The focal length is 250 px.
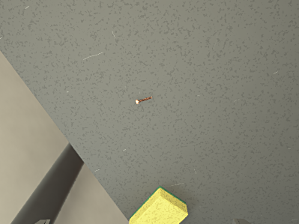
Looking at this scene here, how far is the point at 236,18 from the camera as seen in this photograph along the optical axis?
0.371m

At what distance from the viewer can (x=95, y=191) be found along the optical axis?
1.107 m

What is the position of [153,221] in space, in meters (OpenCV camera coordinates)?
(0.006, 0.205, 0.457)

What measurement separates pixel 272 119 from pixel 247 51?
0.123 m

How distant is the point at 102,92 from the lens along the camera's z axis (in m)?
0.411

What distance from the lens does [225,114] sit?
42.1 centimetres

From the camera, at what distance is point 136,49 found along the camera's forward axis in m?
0.387

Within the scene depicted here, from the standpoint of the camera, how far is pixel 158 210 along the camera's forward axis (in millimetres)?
448

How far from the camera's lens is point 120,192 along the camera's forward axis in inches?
18.82

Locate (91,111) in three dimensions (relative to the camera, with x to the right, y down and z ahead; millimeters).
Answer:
(-102, -1, 422)

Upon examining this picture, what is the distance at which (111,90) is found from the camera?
16.13 inches

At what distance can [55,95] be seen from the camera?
41.4cm

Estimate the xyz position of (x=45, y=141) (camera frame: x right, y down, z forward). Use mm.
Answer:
(-413, 117, 953)

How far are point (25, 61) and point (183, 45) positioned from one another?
0.834 feet
